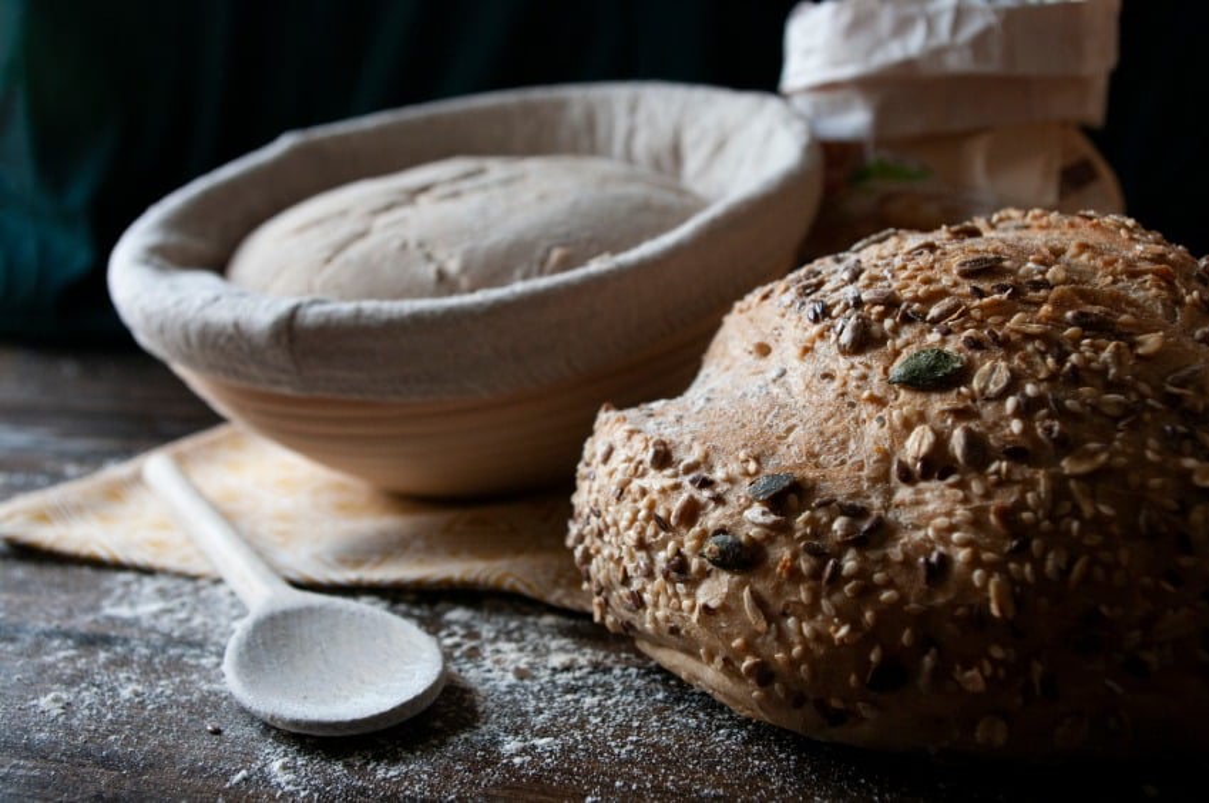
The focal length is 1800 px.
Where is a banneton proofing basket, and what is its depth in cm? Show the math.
Position in the image: (496, 339)
Endpoints: (148, 350), (815, 208)
Apparent size = sqrt((815 - 148)^2 + (350 - 208)^2) = 682 px
Real size: about 21.2 cm
Distance = focal length * real size / apparent size = 1800 * 21.2 / 682 = 56.0 cm
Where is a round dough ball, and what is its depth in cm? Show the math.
Position in the image: (457, 228)
Endpoints: (231, 262), (701, 198)
Apparent size = sqrt((701 - 231)^2 + (262 - 198)^2) = 474 px
Real size: about 15.3 cm
Distance = focal length * real size / apparent size = 1800 * 15.3 / 474 = 58.1 cm
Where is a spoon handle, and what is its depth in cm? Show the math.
Position in the image: (212, 533)
Endpoints: (147, 457), (268, 597)
Apparent size = sqrt((268 - 147)^2 + (597 - 457)^2) = 185 px
Real size: about 5.7 cm
Distance = focal length * real size / apparent size = 1800 * 5.7 / 185 = 55.5 cm
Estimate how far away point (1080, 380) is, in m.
0.429
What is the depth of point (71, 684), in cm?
49.4
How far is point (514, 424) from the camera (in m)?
0.553
